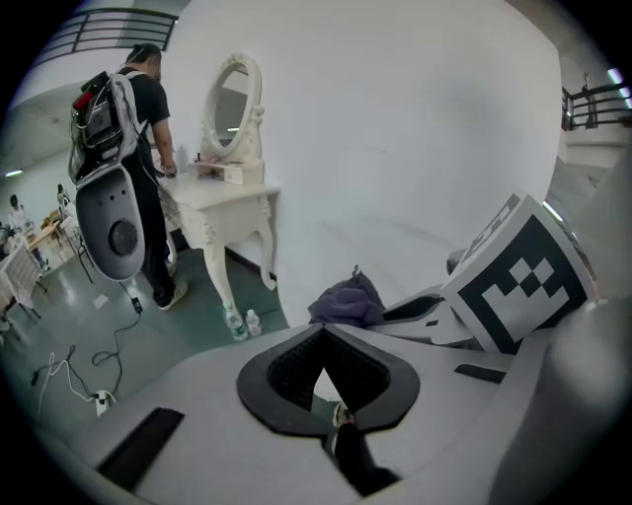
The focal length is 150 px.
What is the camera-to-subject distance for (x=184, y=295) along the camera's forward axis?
0.856m

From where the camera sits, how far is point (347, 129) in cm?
50.2

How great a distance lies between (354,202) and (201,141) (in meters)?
1.188

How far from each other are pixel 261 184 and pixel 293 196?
7.71 inches

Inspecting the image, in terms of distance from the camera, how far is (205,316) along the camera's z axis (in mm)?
781

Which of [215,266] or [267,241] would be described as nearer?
[215,266]

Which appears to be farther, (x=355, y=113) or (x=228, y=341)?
(x=228, y=341)

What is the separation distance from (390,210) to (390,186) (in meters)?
0.097

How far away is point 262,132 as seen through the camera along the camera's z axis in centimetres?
64.6

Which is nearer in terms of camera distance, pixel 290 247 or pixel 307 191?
pixel 307 191

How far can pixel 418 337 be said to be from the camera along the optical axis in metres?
0.092

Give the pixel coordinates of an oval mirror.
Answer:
[232,102]

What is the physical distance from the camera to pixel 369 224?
63.9 cm

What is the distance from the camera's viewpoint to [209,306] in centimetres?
84.0

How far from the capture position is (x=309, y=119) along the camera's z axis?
537 mm

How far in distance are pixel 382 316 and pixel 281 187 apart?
769mm

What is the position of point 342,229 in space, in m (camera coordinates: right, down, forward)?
(0.106, -0.105, 0.706)

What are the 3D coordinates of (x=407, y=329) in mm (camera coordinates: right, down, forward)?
(74, 67, 108)
